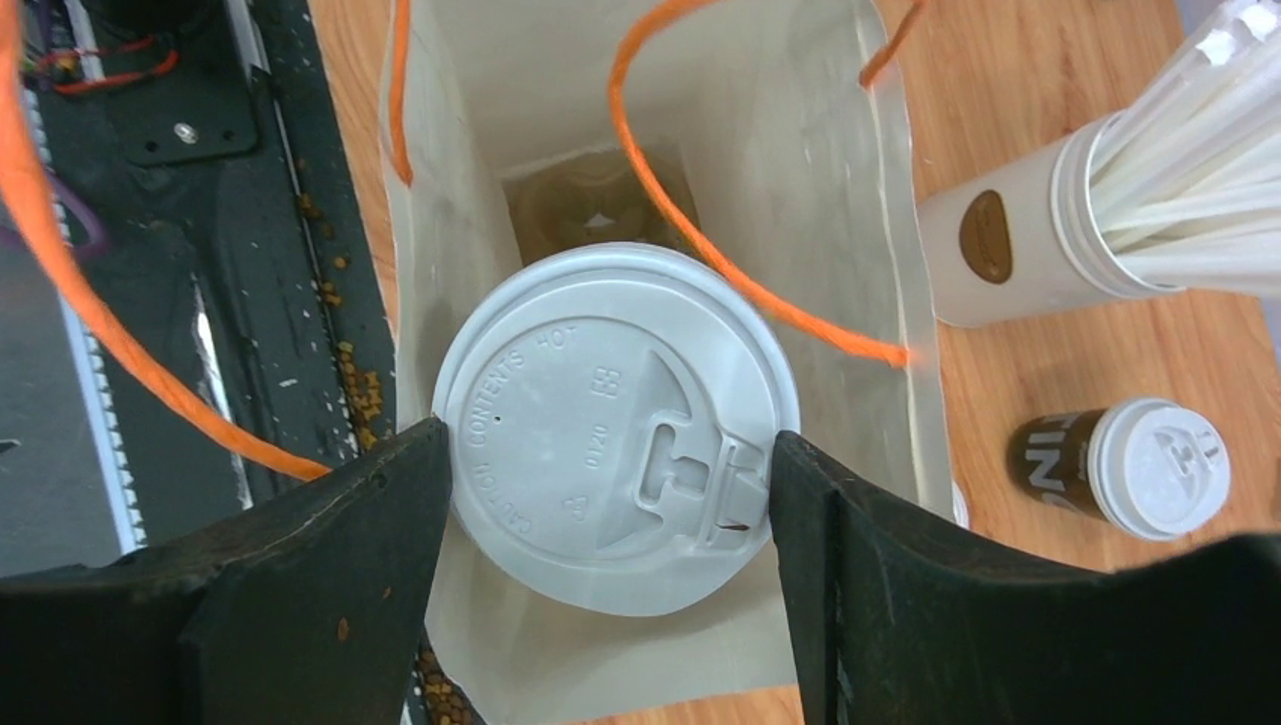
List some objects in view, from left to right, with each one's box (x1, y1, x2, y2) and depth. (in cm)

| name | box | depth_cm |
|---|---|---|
| white paper cup | [918, 118, 1181, 326] | 37.7 |
| white paper cup | [1009, 397, 1231, 541] | 39.6 |
| small brown cup | [1009, 409, 1107, 521] | 44.3 |

